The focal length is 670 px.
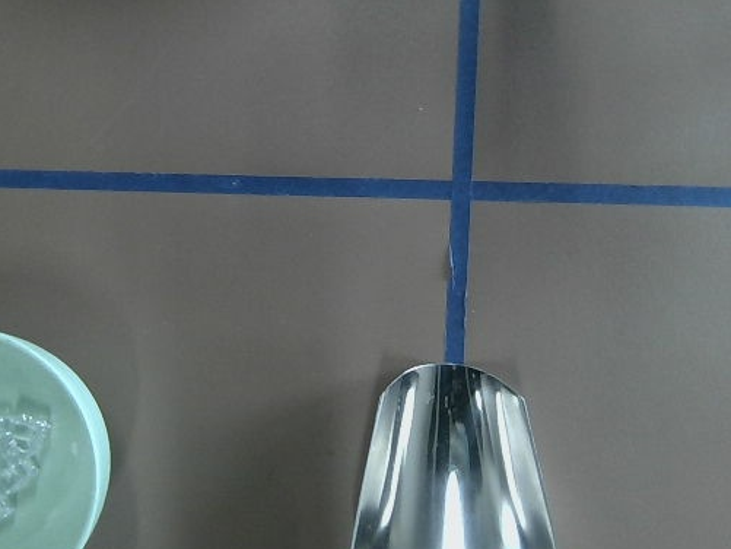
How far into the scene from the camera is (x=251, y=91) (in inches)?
14.00

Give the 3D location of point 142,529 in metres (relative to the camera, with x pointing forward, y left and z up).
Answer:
(0.356, 0.119, -0.136)

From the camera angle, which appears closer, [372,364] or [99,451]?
[99,451]

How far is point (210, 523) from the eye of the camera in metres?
0.354

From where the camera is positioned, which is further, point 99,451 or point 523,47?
point 523,47

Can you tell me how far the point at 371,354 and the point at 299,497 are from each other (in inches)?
3.32

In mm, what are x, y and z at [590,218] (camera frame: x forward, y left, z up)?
(347, -114, 29)

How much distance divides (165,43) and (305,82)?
0.078 metres

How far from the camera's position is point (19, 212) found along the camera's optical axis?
36.0 cm

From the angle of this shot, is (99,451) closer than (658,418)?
Yes

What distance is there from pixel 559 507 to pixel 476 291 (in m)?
0.120

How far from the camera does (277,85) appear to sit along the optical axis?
355 millimetres

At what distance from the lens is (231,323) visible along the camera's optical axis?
0.355m

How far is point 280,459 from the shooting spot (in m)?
0.352

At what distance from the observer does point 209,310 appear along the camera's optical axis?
355mm

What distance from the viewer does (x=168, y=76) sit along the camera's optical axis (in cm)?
35.8

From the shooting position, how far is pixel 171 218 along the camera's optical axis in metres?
0.357

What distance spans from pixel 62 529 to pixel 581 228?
0.306 m

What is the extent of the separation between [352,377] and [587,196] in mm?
152

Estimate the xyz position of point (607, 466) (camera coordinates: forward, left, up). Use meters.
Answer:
(0.345, -0.123, -0.098)
